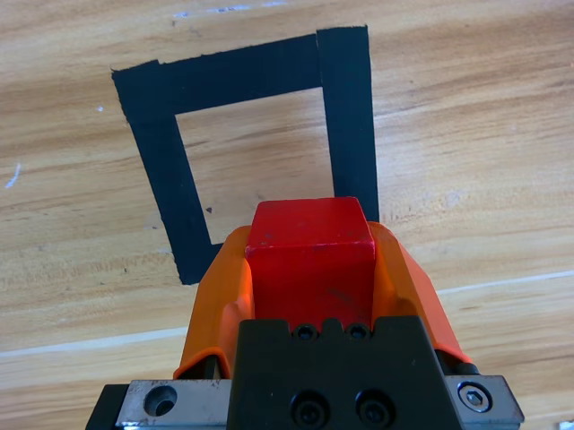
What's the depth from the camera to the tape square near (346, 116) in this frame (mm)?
approximately 148 millimetres
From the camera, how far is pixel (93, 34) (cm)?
approximately 13.5 centimetres
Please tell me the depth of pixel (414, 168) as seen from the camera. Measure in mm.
approximately 158 millimetres
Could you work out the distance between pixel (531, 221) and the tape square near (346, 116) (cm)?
approximately 10.6 centimetres
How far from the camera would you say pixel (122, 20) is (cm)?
approximately 13.3 centimetres
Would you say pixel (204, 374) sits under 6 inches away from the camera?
yes
